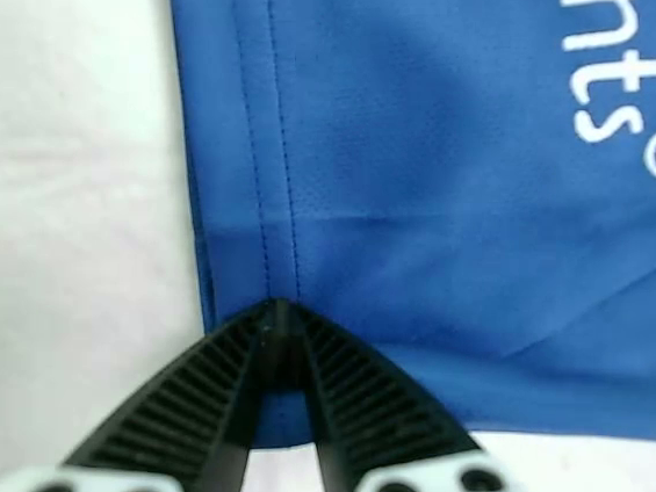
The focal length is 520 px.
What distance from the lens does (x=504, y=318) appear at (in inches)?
4.83

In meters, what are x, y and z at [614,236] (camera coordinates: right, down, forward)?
(0.065, -0.002, 0.121)

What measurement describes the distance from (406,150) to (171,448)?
0.252ft

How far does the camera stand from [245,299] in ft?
0.403

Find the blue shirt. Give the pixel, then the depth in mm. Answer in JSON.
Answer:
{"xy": [432, 193], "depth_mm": 120}

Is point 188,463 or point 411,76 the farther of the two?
point 411,76

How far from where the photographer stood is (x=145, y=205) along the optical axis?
124mm

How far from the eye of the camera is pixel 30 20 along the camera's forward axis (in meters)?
0.118

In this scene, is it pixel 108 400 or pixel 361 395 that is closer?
pixel 361 395

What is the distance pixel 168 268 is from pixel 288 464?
5.8cm

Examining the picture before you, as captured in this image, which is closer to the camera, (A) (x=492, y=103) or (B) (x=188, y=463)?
(B) (x=188, y=463)

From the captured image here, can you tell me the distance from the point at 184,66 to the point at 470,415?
0.338 feet

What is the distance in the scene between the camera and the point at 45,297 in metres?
0.130

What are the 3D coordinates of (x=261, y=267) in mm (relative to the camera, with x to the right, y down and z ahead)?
(-15, 5, 122)

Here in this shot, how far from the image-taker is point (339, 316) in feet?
0.406

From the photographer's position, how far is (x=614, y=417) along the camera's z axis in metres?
0.123

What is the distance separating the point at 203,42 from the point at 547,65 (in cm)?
7.5

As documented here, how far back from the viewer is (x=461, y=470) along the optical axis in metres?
0.078
